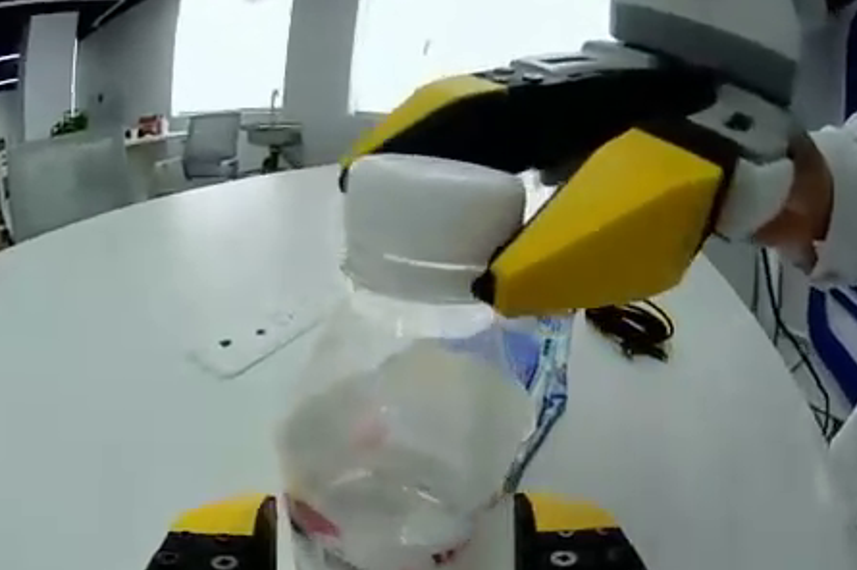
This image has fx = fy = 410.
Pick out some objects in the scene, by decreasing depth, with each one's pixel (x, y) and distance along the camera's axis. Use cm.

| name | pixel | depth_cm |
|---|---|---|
| gray office chair | [210, 149] | 253.5 |
| coiled black cable | [640, 328] | 42.1 |
| blue plastic packet | [538, 355] | 33.2 |
| white power strip | [228, 351] | 30.4 |

